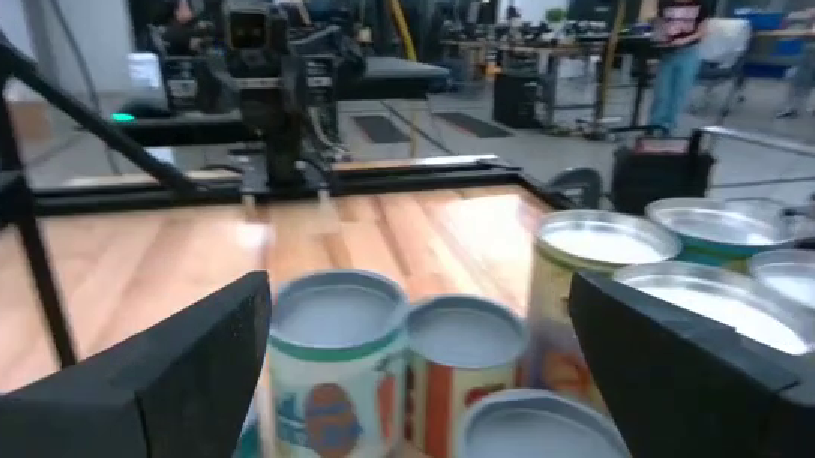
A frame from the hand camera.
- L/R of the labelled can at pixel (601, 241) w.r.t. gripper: Right
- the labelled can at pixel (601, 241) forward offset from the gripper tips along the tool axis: 13.2 cm
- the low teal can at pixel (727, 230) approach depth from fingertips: 14.4 cm
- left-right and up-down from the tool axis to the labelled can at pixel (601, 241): Right 10.3 cm, down 4.8 cm
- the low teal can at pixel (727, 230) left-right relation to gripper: Right
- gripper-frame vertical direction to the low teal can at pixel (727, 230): Down
